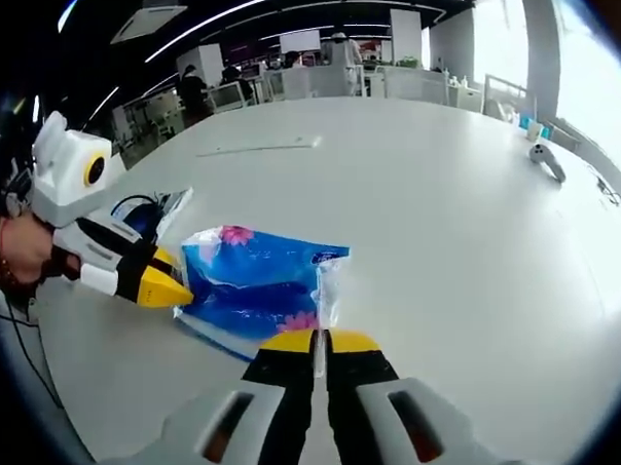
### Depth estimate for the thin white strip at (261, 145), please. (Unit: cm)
41.8 cm

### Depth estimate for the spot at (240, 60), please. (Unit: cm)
249.9 cm

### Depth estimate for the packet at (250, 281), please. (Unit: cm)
16.3 cm

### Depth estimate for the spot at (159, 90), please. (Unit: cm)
351.0 cm

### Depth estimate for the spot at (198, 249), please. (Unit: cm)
16.8 cm

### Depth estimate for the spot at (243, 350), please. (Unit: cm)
13.0 cm

